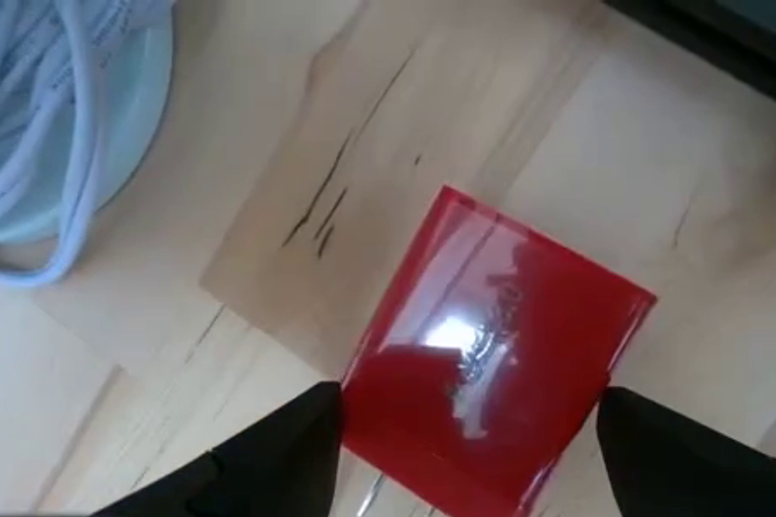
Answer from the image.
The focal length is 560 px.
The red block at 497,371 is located 1 cm from the end effector's fingertips.
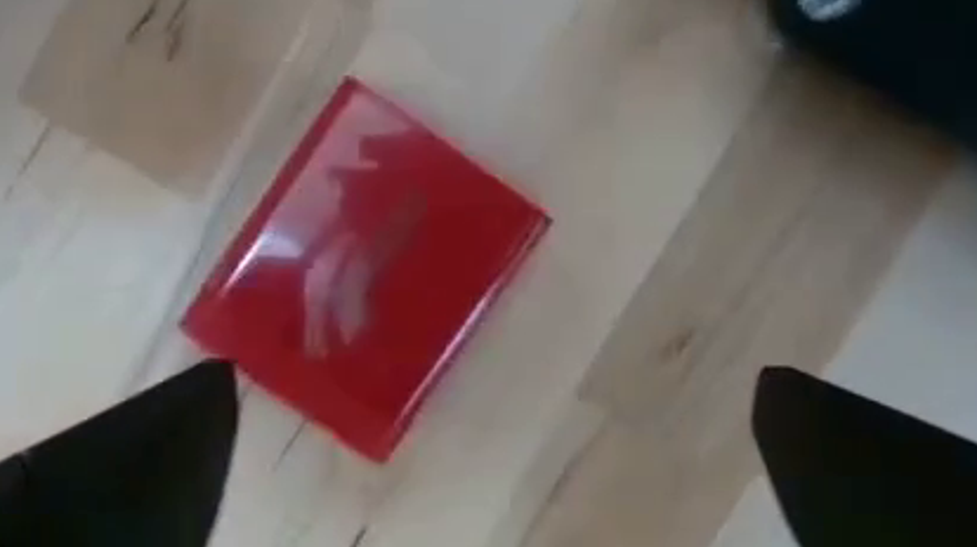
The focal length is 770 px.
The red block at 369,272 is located 4 cm from the end effector's fingertips.
